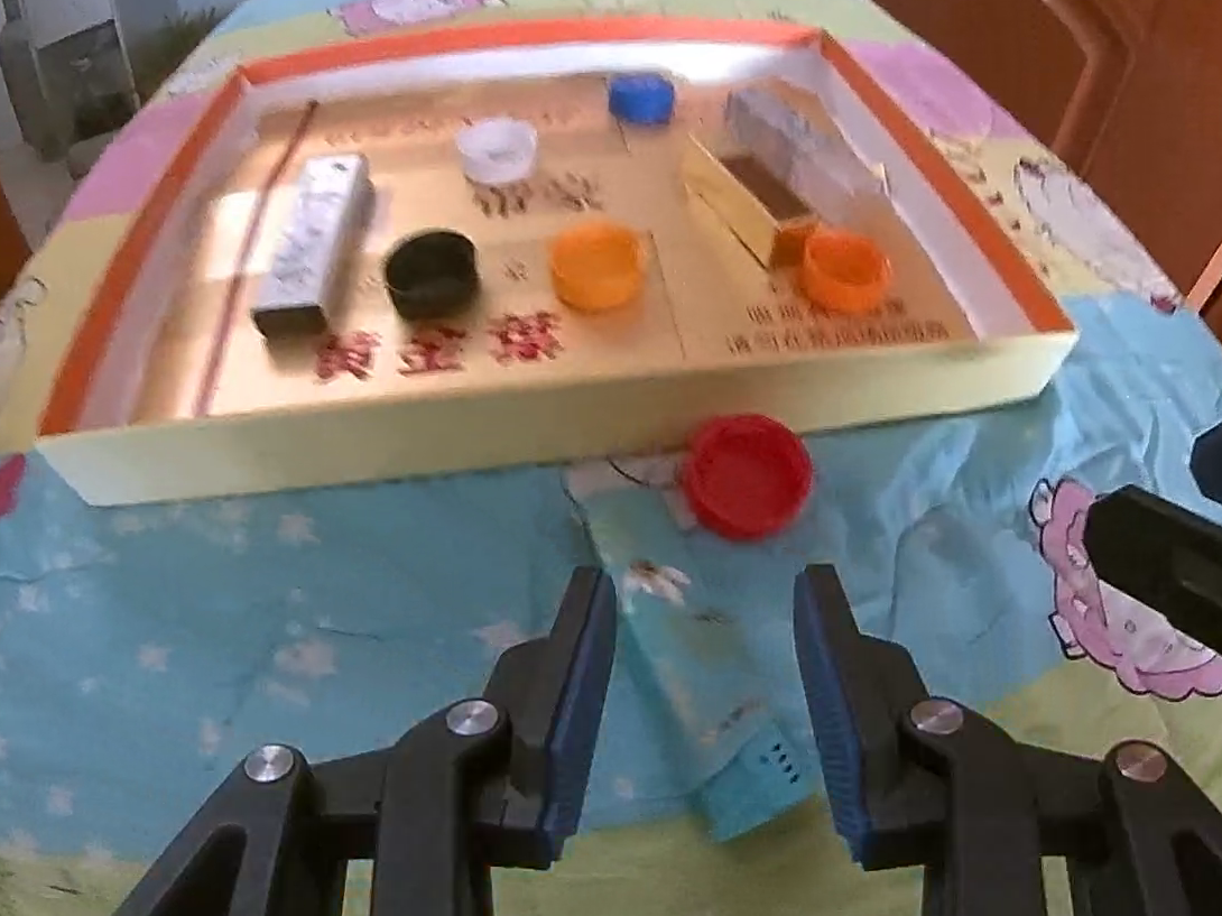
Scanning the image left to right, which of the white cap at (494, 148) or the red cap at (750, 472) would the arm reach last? the red cap
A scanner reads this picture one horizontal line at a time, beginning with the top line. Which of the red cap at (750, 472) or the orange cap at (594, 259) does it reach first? the orange cap
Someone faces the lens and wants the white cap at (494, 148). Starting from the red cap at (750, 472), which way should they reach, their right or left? right
